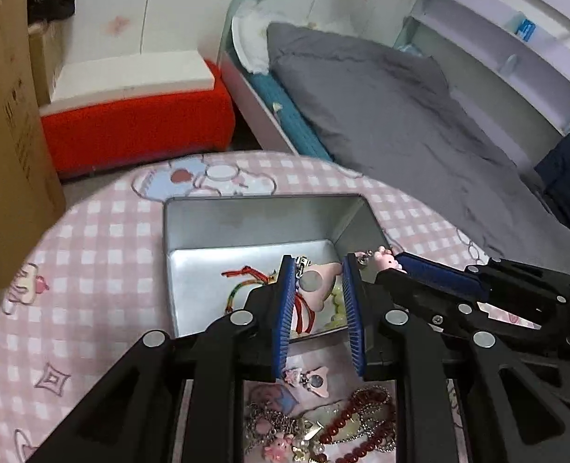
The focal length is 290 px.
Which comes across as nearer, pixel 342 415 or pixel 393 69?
pixel 342 415

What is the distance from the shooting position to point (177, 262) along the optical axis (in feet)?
0.685

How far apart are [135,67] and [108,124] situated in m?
0.266

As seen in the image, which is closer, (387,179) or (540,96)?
(387,179)

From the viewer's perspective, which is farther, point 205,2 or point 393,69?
point 393,69

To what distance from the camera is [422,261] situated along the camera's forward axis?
0.145 meters

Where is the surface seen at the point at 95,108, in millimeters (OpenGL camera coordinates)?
(-648, 372, -748)

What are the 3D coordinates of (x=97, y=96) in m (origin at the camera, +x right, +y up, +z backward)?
(-0.652, 0.416, -0.747)

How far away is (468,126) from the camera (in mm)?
1022

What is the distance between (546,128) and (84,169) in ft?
6.706

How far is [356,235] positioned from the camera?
8.72 inches

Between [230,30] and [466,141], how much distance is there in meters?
1.090

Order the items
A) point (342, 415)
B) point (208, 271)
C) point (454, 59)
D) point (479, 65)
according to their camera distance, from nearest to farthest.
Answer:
point (342, 415) < point (208, 271) < point (479, 65) < point (454, 59)

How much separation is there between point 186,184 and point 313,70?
2.825 ft

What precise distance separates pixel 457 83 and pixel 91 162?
1.865 meters

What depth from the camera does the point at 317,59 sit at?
0.961m

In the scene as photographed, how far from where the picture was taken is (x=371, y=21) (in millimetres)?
1270

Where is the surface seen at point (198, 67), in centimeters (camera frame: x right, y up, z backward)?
(-35.6, 61.9, -95.9)

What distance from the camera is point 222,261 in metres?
0.221

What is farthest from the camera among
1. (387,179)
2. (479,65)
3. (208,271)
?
(479,65)

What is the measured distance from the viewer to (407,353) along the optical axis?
65 mm

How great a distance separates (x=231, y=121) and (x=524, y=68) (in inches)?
57.42

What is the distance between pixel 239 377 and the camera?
6.9 centimetres
